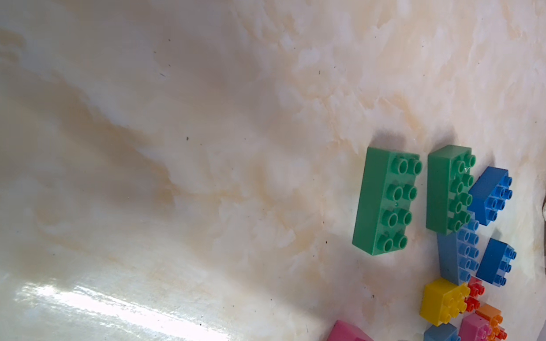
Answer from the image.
Of the two, point 235,62 and point 5,2, the one nearest the camera is point 5,2.
The direct distance between point 235,62 and point 58,251 works out to 0.09 m.
Comparing point 499,111 with point 1,318, the object at greater depth is point 499,111.
The depth of point 58,251 is 0.11 m.
The distance between the lens and point 68,94 is 0.11 m.
Point 245,0 has a depth from the camera of 0.13 m.
